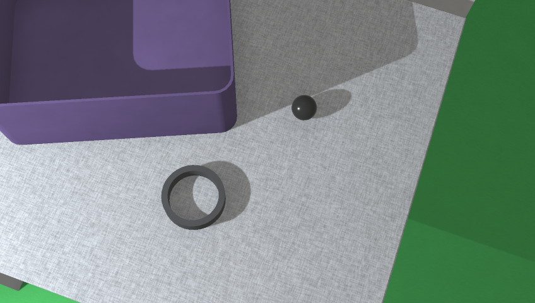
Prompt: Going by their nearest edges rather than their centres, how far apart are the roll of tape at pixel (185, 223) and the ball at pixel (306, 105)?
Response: 0.154 m

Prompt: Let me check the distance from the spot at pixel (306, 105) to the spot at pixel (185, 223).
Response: 0.257 m

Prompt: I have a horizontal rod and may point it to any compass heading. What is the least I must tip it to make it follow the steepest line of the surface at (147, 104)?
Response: 90 deg

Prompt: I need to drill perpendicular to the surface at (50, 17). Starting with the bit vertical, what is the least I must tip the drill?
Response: 0 deg

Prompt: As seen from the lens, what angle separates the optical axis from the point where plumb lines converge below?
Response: 19 deg

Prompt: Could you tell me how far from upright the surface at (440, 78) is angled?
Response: 90 deg

